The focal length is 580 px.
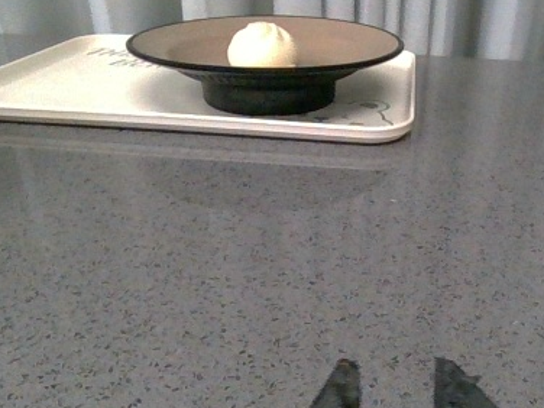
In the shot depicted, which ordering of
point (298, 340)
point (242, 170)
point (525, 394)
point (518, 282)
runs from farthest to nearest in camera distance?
point (242, 170) > point (518, 282) > point (298, 340) > point (525, 394)

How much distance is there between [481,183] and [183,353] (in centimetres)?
22.4

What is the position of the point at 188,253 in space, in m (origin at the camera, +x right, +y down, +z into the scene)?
(-0.040, 0.025, 0.287)

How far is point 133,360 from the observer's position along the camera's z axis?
21.7 cm

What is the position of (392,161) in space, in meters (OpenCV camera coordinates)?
(0.082, -0.029, 0.387)

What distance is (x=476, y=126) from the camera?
44.8 centimetres

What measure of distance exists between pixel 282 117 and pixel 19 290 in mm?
256

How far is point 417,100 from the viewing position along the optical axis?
51.5cm

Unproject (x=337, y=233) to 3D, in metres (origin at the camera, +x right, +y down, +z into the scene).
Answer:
(0.035, 0.016, 0.301)

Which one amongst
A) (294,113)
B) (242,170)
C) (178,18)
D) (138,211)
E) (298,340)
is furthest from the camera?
(178,18)

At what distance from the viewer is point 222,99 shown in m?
0.471

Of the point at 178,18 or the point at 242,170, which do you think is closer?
the point at 242,170

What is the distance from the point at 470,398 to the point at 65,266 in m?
0.235

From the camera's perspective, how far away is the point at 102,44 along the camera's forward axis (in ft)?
2.371

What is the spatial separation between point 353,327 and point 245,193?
141 millimetres

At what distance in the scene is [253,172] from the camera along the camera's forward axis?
1.231ft

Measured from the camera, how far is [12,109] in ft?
1.533

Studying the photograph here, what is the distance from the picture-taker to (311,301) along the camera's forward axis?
24.6cm

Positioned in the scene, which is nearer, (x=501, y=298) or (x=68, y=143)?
(x=501, y=298)

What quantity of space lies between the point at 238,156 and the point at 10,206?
0.141 metres

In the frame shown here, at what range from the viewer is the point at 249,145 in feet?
1.380

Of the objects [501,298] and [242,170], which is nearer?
[501,298]

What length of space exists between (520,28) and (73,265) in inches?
22.49
